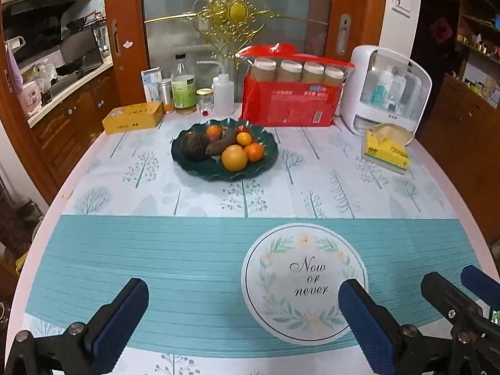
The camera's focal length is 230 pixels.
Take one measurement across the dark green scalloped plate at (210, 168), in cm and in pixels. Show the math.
Actual size ≈ 23.4 cm
Edges: (172, 155), (277, 144)
Size in the image = √((277 - 172)² + (155 - 144)²) = 106 px
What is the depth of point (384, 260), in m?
0.334
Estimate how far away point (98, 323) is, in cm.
6.8
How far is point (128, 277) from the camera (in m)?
0.307
